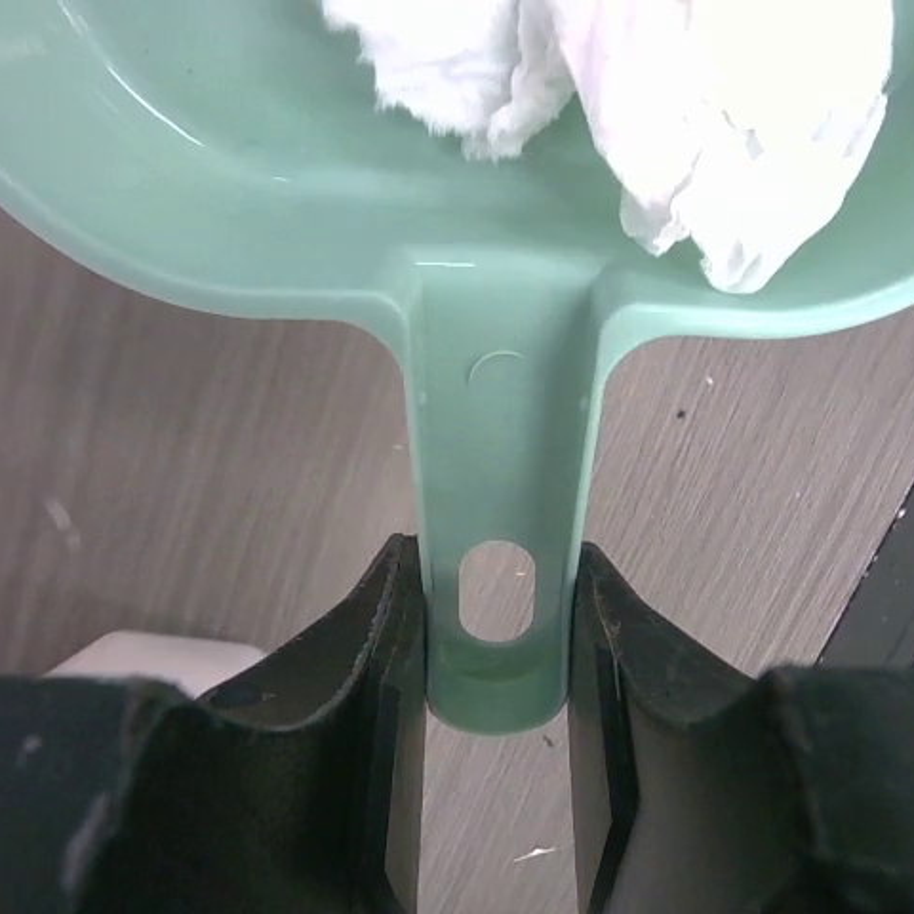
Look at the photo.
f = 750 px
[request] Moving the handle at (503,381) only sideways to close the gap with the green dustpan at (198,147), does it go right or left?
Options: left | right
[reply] left
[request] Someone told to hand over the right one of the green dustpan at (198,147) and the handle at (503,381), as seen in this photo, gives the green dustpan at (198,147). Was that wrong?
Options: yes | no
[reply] yes
